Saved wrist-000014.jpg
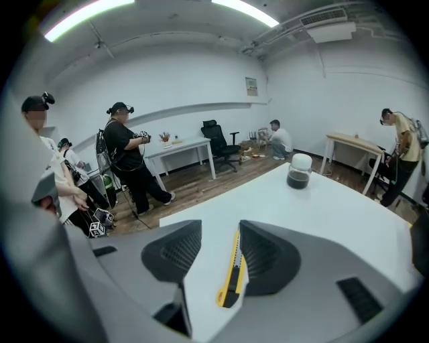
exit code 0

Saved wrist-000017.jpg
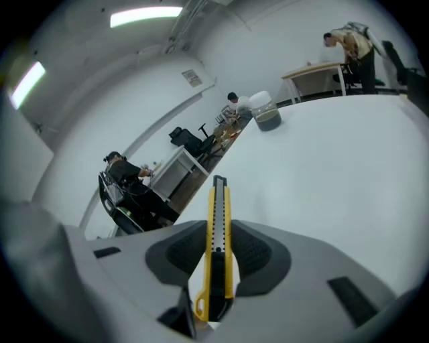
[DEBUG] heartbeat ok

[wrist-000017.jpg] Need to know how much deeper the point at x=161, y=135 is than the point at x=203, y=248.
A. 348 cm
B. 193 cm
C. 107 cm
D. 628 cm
B.
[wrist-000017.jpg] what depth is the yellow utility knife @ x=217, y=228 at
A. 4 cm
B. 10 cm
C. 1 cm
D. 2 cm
B.
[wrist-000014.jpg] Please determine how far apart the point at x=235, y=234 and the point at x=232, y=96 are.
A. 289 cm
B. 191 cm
A.
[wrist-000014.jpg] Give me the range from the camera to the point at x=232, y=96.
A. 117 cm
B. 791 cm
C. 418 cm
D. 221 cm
D.
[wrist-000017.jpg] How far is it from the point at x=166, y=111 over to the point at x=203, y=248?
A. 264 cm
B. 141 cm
A.
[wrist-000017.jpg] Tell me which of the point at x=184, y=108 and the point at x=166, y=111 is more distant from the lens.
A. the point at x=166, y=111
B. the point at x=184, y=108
B.
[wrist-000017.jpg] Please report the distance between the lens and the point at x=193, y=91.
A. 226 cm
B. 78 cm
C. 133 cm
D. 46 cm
A.
